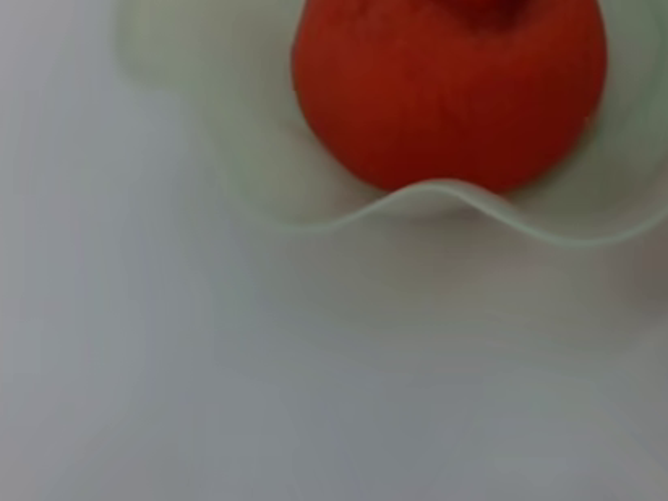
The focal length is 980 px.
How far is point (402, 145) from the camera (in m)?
0.251
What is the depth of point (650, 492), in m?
0.230
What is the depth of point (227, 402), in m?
0.258
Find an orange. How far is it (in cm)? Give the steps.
Position in the image: (449, 41)
Edges: (297, 37), (605, 45)
Apparent span = √((605 − 297)² + (45 − 37)²) = 308 px
Actual span ≈ 8.1 cm
Depth = focal length × actual span / apparent span = 980 × 8.1 / 308 = 25.8 cm
